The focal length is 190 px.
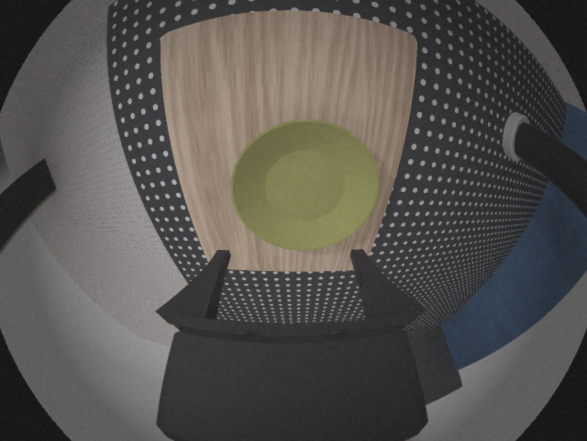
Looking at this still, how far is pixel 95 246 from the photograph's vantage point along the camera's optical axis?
123.6 centimetres

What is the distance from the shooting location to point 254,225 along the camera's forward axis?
0.827 ft

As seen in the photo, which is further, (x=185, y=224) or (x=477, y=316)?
(x=477, y=316)

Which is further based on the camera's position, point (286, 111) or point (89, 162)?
point (89, 162)

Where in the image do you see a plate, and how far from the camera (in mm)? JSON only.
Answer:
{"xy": [304, 185], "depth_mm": 235}

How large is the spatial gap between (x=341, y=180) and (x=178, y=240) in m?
0.284

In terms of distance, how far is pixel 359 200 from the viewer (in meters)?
0.237

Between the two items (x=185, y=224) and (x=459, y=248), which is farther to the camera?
(x=459, y=248)

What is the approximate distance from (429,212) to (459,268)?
0.294 m

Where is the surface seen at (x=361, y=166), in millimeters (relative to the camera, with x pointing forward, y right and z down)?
(207, 78, -61)

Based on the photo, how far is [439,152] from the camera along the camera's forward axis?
0.674 feet

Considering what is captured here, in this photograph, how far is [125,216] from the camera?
1016 mm

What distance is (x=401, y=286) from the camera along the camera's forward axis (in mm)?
401

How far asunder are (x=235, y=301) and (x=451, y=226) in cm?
50.1

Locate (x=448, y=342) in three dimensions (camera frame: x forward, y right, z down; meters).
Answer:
(0.627, 0.786, 0.618)

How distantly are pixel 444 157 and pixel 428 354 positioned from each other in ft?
3.095

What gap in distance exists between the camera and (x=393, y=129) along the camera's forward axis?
19.1 cm

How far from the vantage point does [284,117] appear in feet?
0.617
